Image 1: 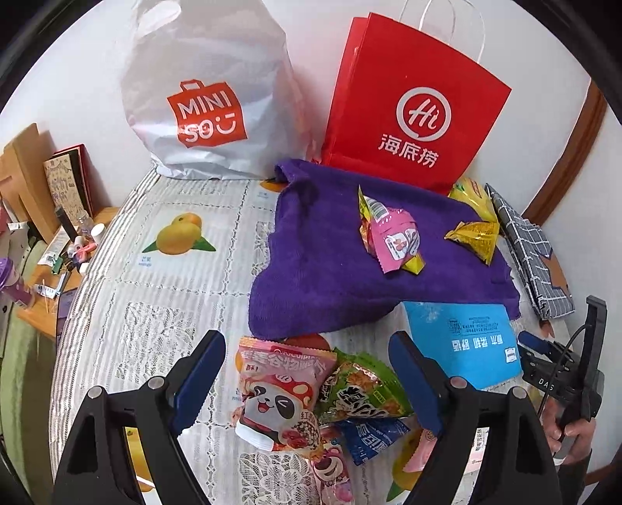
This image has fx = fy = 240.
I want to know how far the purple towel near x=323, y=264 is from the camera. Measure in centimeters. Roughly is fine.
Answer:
23 cm
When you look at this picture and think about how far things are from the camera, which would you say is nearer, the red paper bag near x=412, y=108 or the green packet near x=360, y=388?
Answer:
the green packet
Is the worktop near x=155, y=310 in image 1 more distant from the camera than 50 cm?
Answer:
no
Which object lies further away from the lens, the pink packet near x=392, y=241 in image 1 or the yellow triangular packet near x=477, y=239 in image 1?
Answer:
the yellow triangular packet
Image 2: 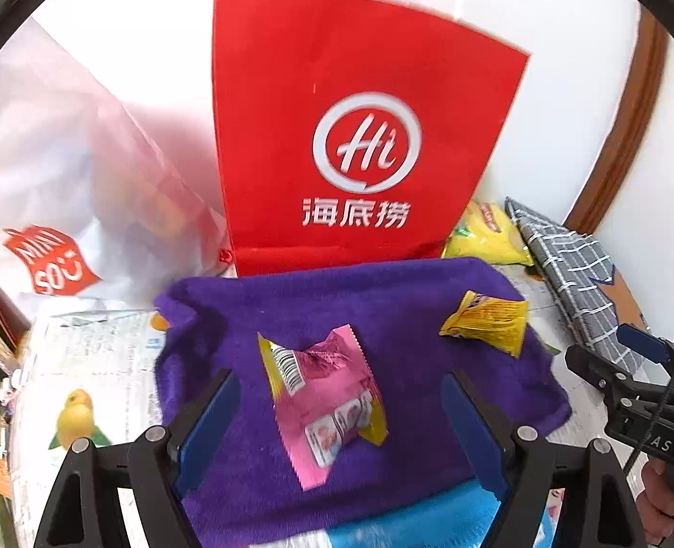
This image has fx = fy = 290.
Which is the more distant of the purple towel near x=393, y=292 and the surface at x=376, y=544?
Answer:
the purple towel near x=393, y=292
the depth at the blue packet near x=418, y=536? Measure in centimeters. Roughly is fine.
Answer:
11 cm
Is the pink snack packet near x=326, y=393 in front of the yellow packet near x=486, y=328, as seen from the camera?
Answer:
yes
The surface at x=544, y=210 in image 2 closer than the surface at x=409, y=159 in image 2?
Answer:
no
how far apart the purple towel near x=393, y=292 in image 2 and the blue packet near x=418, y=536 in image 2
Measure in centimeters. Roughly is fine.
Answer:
23 cm
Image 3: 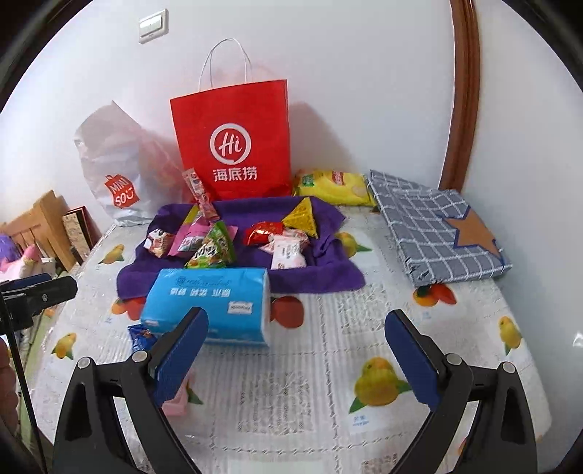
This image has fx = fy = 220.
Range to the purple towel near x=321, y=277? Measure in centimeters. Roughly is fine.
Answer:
30 cm
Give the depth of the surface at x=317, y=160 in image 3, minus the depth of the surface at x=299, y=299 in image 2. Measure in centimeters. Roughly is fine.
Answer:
26 cm
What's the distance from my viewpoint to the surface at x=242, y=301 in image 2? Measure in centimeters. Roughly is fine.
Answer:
26 cm
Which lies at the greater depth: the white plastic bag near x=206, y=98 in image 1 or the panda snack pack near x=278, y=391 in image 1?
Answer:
the white plastic bag
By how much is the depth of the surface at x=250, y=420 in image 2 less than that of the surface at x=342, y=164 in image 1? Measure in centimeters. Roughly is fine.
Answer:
13 cm
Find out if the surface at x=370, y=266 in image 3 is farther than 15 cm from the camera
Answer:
yes
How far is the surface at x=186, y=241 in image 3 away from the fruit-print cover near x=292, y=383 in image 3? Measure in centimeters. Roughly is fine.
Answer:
25 cm
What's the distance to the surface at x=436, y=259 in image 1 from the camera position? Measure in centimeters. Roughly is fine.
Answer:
29 cm
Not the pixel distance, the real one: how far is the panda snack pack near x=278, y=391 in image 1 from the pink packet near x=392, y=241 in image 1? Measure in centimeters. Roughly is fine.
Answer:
17 cm
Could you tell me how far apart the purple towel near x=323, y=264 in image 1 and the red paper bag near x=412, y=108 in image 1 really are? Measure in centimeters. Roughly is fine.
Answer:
24 cm
